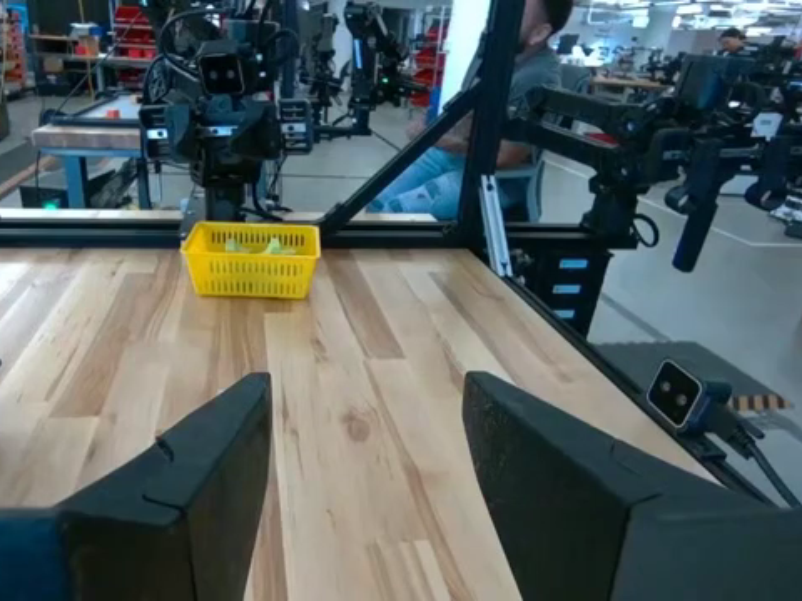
Q1. I'm about to grab the yellow basket. How wide is it? [cm] A rough figure will do.
A1. 14

